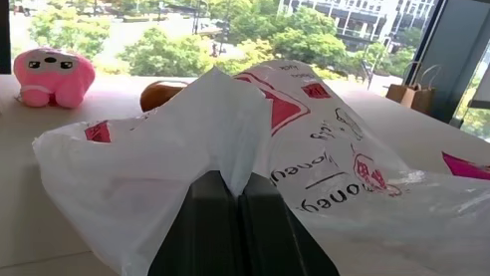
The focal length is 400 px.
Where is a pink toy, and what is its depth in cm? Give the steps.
Pixel: (57, 75)
Edges: (15, 76), (93, 80)
Size in the image = √((93 − 15)² + (80 − 76)²) = 78 px
Actual size ≈ 9.4 cm
Depth = focal length × actual size / size in the image = 400 × 9.4 / 78 = 48.2 cm
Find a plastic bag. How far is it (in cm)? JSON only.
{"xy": [120, 176], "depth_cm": 13.5}
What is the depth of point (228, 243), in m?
0.068
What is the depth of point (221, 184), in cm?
8.6
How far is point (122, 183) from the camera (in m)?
0.134
